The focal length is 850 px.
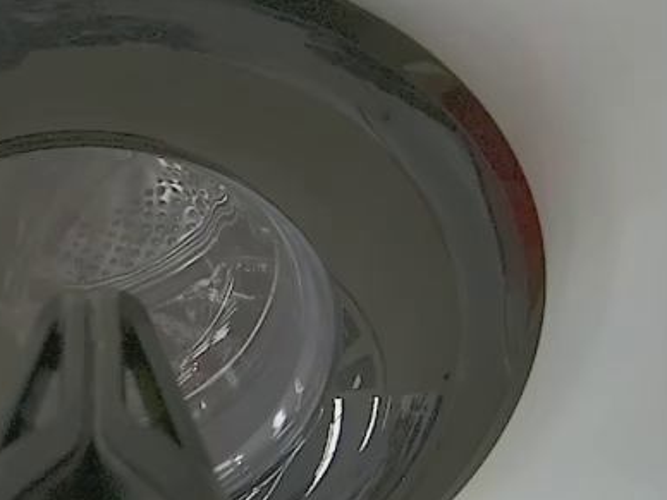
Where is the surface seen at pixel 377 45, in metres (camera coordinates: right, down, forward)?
(0.017, -0.079, 0.342)

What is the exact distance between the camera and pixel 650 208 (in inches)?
18.96

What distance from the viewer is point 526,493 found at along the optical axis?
1.960 ft

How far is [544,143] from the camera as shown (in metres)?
0.440

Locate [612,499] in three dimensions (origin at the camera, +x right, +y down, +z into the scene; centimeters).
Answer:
(17.0, 15.7, 62.1)

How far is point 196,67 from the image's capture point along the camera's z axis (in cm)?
32.1

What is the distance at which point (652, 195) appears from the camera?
1.567ft

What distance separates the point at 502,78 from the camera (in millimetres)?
413

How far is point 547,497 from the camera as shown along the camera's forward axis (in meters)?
0.605

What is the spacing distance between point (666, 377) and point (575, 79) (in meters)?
0.218

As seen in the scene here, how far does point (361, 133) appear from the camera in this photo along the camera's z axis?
36.6 centimetres

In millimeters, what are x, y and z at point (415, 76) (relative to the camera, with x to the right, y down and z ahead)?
(32, -69, 354)

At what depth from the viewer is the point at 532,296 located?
455mm
